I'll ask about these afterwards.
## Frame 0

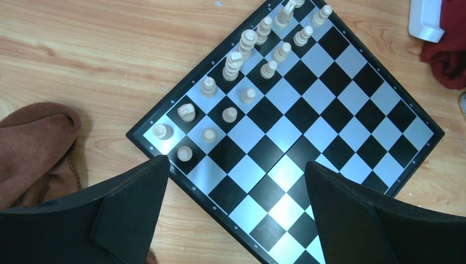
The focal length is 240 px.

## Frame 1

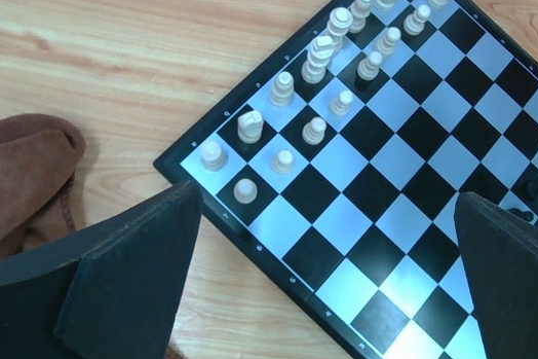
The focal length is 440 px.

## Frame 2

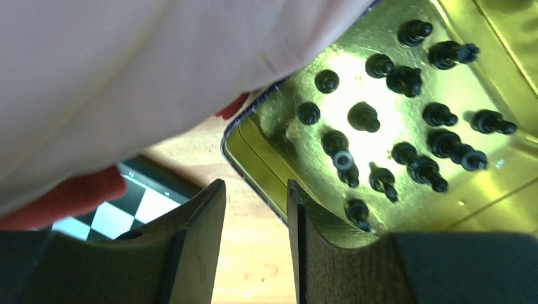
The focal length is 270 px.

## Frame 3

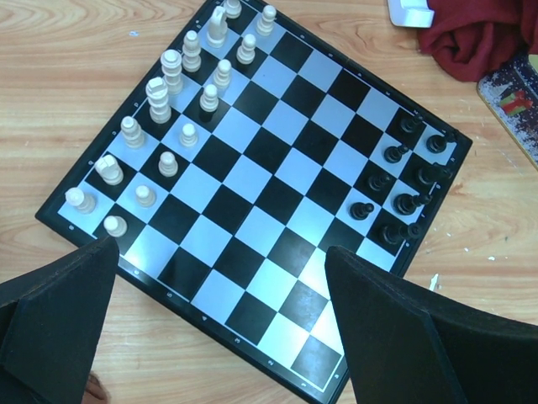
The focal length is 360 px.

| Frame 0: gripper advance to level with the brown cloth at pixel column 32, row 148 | 4.7 cm. |
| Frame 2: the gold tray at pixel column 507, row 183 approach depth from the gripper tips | 2.8 cm. |
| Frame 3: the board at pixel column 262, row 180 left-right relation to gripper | Right. |
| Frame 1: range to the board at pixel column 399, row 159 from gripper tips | 19.4 cm. |
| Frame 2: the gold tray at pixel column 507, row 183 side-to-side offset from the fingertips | 18.3 cm to the right. |
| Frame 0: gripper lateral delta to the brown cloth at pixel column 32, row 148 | 19.5 cm to the left. |
